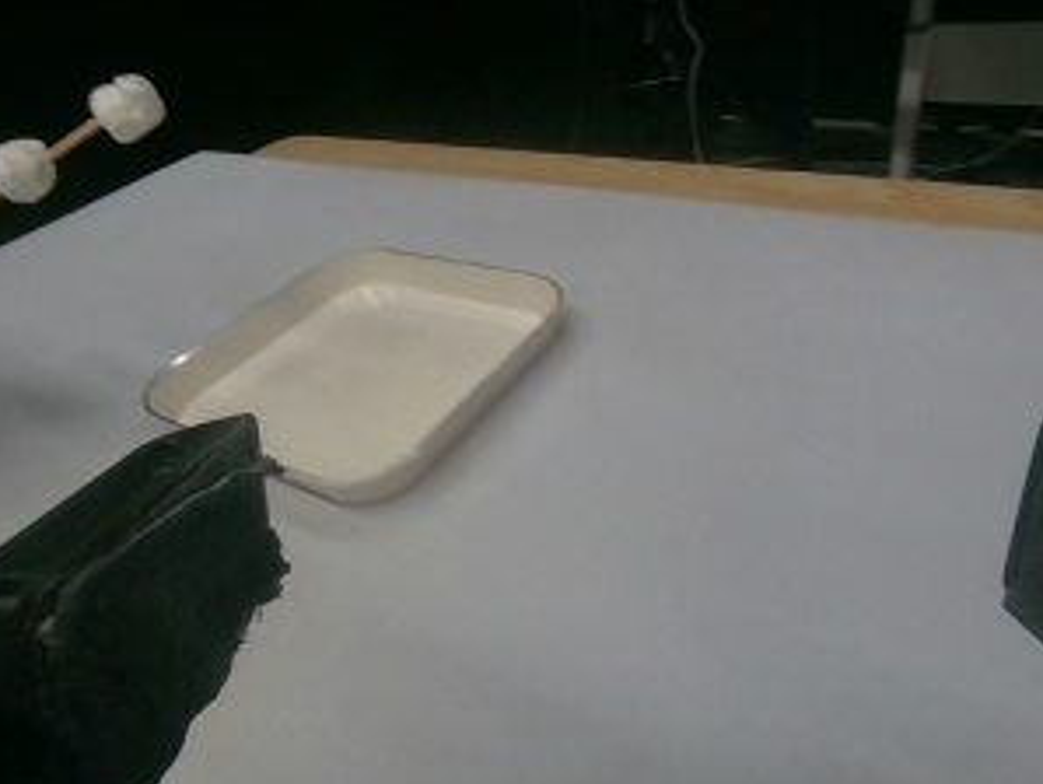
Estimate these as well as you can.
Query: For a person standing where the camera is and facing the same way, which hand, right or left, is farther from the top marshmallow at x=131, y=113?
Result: right
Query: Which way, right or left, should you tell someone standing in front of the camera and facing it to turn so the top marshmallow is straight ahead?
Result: right
